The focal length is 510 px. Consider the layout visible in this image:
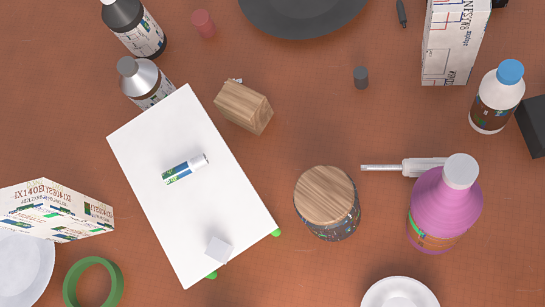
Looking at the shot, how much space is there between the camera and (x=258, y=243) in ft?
2.565

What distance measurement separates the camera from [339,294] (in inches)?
28.89

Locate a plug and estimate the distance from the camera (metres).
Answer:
(401, 13), 0.841 metres

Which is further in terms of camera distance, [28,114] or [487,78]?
[28,114]

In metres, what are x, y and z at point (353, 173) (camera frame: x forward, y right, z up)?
(0.786, 0.126, -0.031)

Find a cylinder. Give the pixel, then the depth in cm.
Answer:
(203,23), 87.8 cm

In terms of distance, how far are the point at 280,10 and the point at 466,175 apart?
1.797 feet

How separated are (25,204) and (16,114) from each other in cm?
35.4

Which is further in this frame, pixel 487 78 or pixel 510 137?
pixel 510 137

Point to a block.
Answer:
[244,106]

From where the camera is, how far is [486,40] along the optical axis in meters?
0.809

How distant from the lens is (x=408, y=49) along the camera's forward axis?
83.2cm

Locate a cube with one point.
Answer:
(219, 250)

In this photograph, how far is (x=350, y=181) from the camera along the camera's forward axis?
647mm

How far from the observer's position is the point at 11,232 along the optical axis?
0.871m

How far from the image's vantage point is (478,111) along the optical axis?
2.347ft

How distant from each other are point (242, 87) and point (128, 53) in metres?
0.281

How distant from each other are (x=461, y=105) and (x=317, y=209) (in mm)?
308

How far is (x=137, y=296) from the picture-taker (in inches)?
31.29

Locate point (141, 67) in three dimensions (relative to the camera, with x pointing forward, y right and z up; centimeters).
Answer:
(78.6, -20.3, 13.3)

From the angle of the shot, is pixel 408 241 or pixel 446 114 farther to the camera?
pixel 446 114
